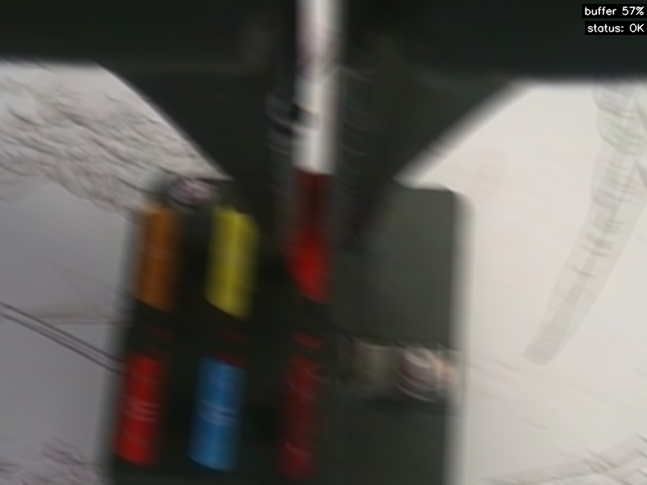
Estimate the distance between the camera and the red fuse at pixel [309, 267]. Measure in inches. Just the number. 5.6
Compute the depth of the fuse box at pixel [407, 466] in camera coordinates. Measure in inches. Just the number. 6.8
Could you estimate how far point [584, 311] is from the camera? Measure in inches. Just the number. 7.4
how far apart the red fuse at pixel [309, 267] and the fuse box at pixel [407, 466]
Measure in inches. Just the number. 2.2
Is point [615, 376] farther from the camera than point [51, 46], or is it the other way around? point [615, 376]
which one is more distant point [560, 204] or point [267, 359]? point [560, 204]
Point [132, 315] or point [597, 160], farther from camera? point [597, 160]
